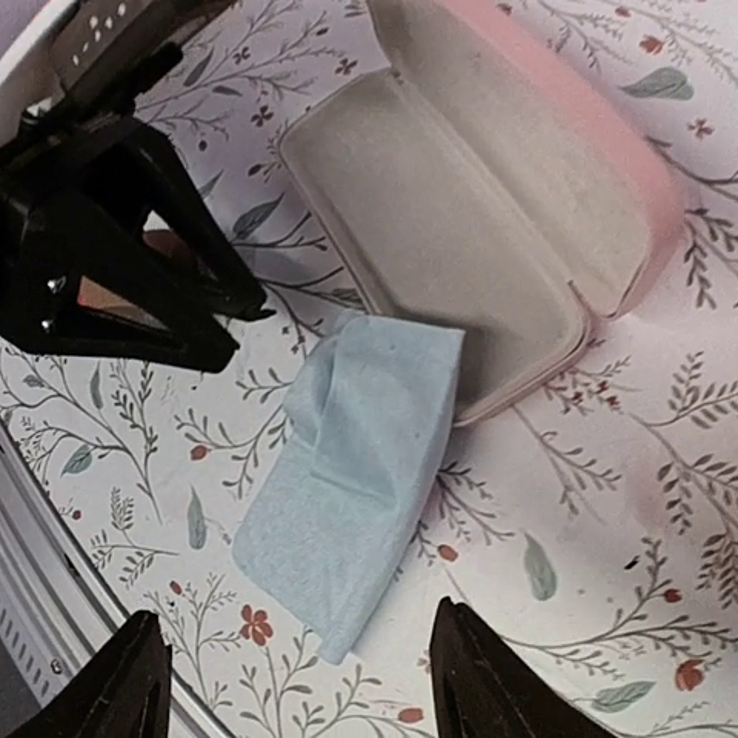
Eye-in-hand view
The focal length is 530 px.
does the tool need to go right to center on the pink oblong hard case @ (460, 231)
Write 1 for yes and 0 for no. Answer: 1
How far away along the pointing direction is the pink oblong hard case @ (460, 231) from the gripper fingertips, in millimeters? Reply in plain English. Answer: The fingertips would draw even with the pink oblong hard case @ (460, 231) after a forward move of 140 mm.
